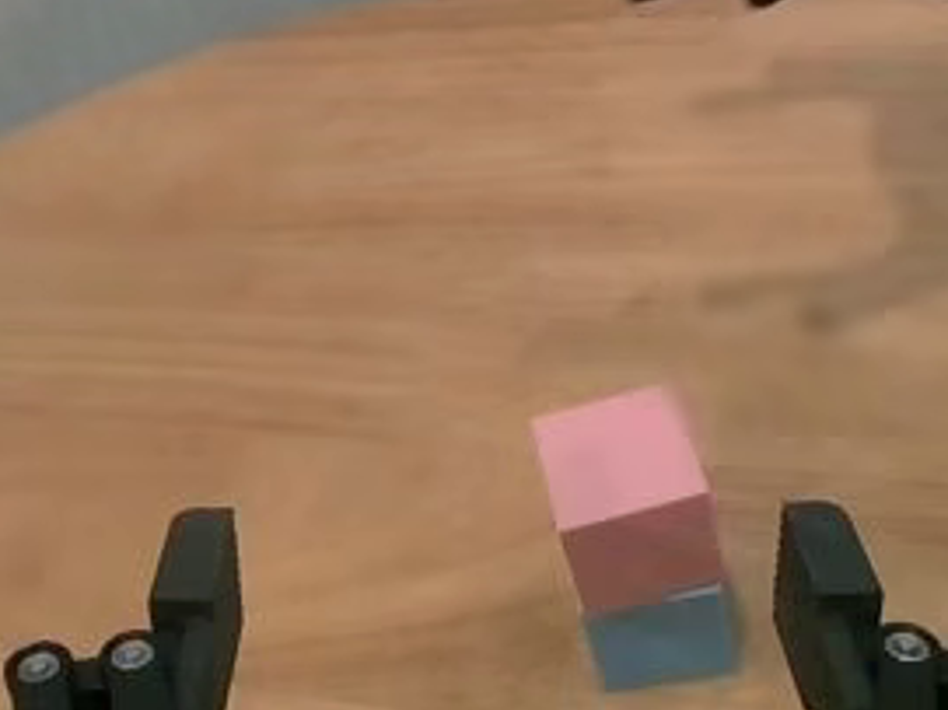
Operator: What is the Euclidean distance between the pink block at [627, 487] and the blue block at [683, 638]? [inches] Round it. Return JSON.
Robot: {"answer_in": 2}
Operator: Am I right that the pink block at [627, 487] is wider than 0.7 inches? Return JSON.
Robot: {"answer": true}
